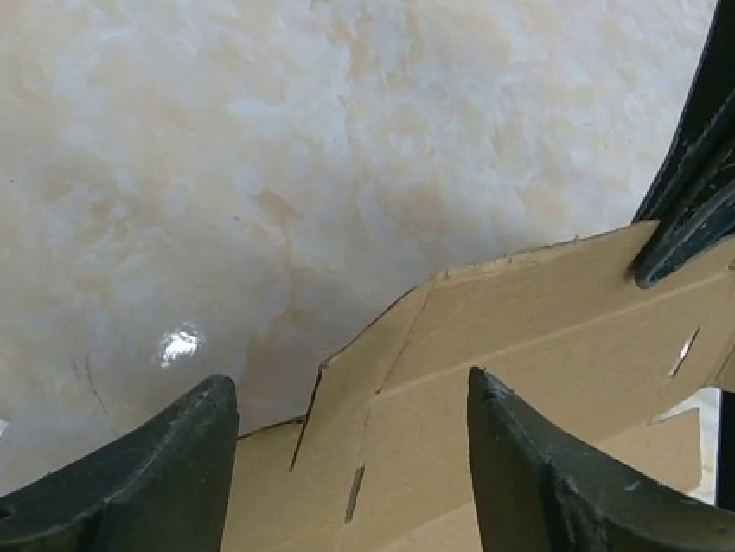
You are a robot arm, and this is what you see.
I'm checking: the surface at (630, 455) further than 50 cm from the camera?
No.
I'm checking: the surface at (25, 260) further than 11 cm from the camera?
Yes.
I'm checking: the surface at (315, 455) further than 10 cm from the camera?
Yes.
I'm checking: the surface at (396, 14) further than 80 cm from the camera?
No.
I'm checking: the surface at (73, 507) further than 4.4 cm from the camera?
Yes.
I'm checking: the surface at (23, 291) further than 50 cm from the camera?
No.
